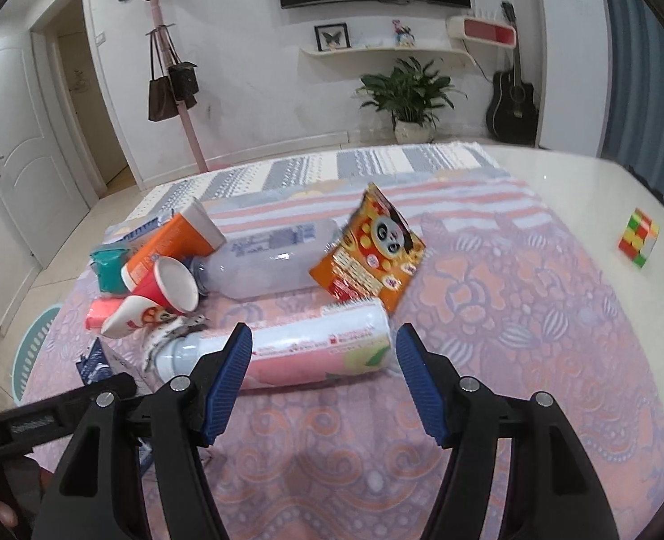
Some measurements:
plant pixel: <410, 96>
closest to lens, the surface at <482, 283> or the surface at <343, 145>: the surface at <482, 283>
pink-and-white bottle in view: 1
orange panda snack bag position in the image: <372, 258>
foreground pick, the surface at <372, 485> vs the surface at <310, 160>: the surface at <372, 485>
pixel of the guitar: <512, 101>
